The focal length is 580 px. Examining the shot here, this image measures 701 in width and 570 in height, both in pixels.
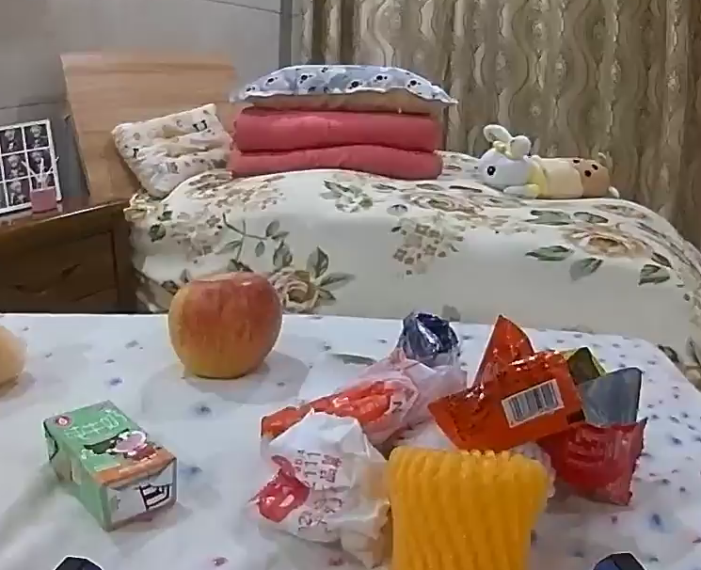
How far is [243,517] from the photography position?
28.5cm

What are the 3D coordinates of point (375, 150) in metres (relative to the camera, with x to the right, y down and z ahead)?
(0.066, -0.357, 1.500)

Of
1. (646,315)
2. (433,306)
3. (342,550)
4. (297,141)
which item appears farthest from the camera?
(297,141)

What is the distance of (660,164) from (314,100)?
1.229 m

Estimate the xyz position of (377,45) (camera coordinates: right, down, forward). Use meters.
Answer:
(0.112, -1.002, 2.272)

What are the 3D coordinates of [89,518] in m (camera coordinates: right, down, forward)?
(-0.142, 0.121, 0.273)

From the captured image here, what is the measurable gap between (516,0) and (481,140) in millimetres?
589

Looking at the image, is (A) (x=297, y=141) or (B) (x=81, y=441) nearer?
(B) (x=81, y=441)

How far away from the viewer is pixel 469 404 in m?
0.266

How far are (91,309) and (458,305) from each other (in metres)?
0.902

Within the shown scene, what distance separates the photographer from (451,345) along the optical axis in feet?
1.148

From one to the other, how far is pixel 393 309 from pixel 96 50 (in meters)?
1.330

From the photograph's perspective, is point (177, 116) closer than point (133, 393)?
No

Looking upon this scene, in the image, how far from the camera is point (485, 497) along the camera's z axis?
0.211m

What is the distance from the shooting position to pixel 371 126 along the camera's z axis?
1.505 meters

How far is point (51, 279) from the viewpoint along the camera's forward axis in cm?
126.5

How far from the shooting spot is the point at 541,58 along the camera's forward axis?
1.992 meters

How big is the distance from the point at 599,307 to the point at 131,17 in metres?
1.721

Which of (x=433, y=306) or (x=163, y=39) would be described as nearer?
(x=433, y=306)

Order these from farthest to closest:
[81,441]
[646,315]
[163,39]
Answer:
[163,39], [646,315], [81,441]

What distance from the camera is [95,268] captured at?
1366mm

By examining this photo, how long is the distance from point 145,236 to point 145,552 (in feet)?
4.225

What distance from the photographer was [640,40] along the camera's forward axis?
1.793 metres
